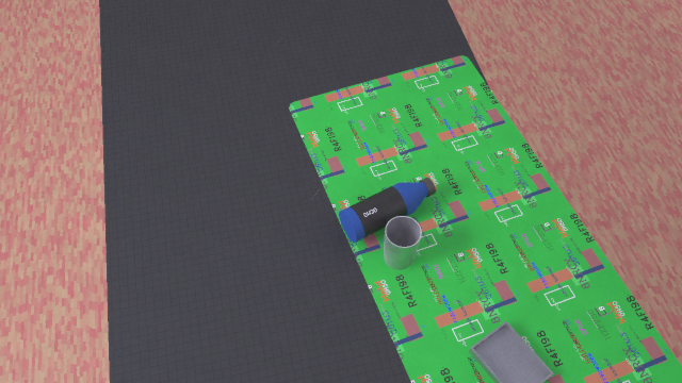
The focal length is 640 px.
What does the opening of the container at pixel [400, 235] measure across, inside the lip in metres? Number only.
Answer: 0.051
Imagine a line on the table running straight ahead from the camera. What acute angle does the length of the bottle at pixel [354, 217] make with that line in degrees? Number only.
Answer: 59
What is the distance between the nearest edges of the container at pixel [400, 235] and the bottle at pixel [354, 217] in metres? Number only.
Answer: 0.021
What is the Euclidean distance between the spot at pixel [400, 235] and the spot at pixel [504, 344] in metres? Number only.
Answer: 0.222
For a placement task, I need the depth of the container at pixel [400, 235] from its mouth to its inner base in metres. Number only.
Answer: 0.076
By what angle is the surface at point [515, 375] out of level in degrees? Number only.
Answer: 0
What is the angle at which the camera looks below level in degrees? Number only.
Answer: 56
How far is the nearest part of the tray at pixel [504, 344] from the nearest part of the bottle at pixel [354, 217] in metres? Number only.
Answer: 0.220
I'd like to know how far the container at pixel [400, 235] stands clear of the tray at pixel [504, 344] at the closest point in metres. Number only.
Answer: 0.154
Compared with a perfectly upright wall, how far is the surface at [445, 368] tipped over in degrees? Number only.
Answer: 90
